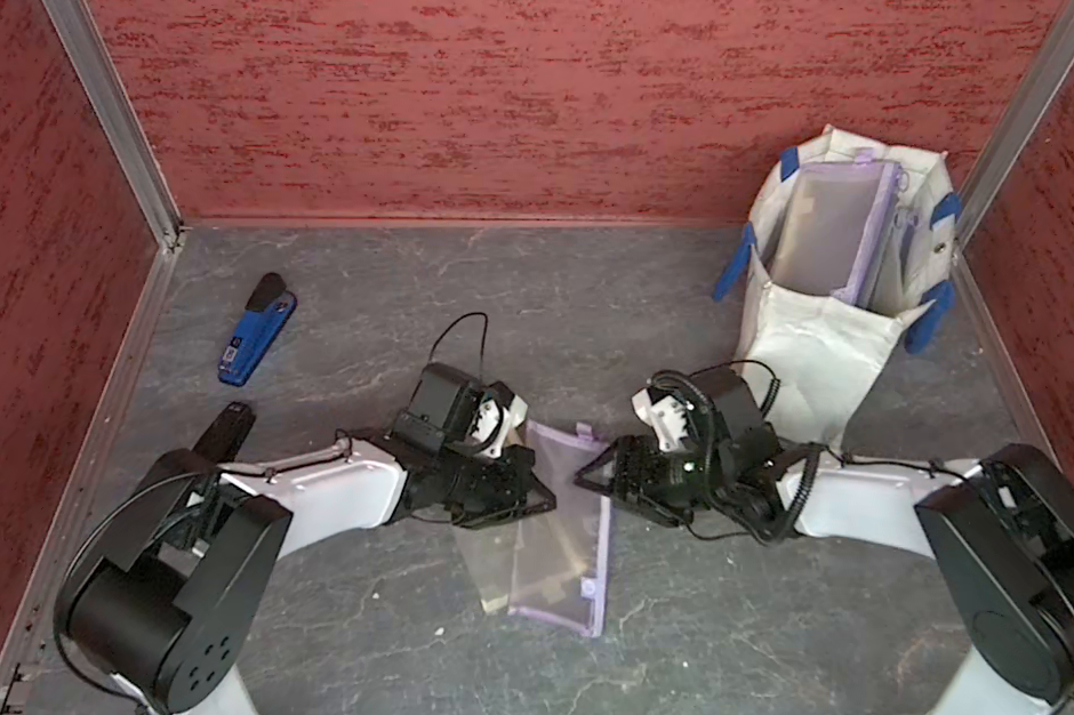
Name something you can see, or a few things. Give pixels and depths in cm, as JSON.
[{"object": "blue black stapler", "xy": [271, 304], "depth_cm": 111.9}]
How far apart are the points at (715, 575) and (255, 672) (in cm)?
49.2
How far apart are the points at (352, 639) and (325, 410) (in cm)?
28.1
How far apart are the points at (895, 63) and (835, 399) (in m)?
0.44
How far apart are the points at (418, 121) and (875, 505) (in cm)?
76.5
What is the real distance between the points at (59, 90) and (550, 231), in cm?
66.1
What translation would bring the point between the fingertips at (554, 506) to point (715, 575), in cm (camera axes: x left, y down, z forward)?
-17.6, 7.7, 0.7
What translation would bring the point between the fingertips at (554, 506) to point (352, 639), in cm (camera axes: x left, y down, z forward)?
21.1, 12.7, -4.1
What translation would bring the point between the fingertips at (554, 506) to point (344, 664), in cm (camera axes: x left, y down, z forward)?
21.5, 14.6, -5.7
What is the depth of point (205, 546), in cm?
52.5
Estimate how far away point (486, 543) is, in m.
0.92
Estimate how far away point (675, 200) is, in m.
1.23
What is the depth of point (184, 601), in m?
0.47
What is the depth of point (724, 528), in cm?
93.8
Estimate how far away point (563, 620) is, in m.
0.85
